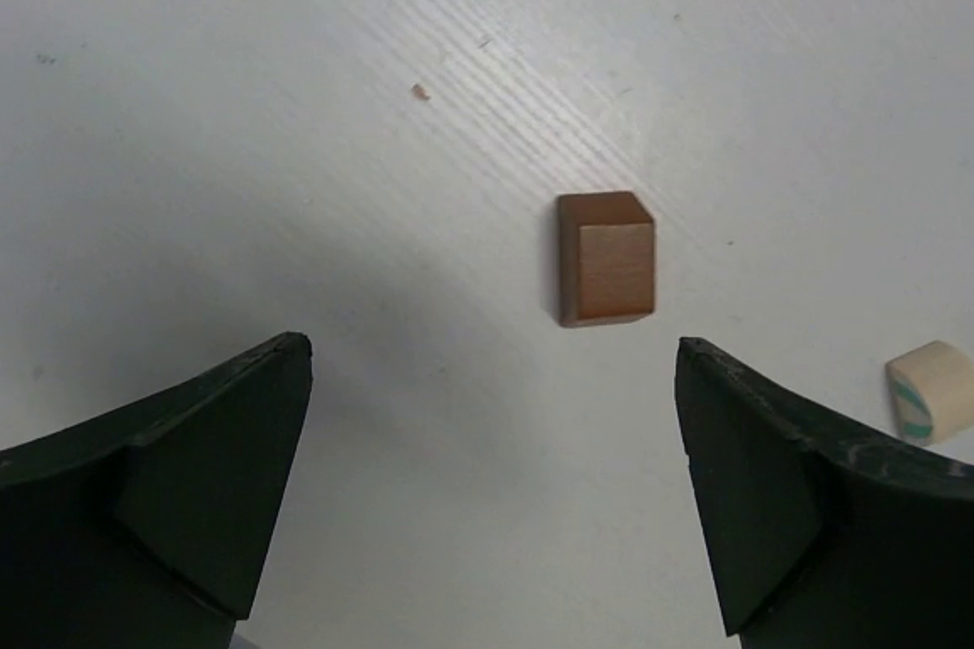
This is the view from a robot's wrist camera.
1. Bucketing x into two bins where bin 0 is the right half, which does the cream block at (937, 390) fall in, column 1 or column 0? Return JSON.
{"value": "column 0"}
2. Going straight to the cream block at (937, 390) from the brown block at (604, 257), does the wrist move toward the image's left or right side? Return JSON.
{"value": "right"}
